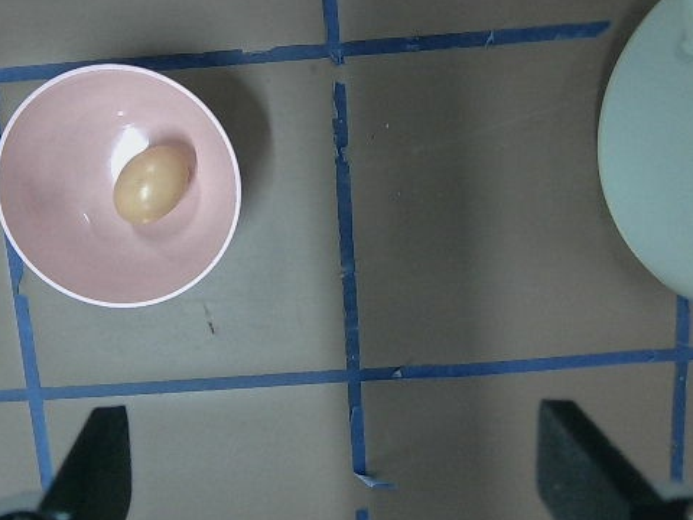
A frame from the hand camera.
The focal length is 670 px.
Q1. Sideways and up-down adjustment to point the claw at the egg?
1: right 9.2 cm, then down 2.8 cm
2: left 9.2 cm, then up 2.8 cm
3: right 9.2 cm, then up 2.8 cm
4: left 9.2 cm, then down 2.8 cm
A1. 2

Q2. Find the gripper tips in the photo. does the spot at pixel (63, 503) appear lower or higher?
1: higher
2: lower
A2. 2

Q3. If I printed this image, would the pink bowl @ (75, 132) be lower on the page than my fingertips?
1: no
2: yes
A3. 1

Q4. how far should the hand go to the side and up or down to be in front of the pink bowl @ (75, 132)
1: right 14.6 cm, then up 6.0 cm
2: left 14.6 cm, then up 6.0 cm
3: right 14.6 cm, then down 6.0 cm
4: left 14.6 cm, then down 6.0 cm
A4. 2

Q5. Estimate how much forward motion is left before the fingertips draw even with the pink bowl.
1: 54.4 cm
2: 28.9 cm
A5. 2

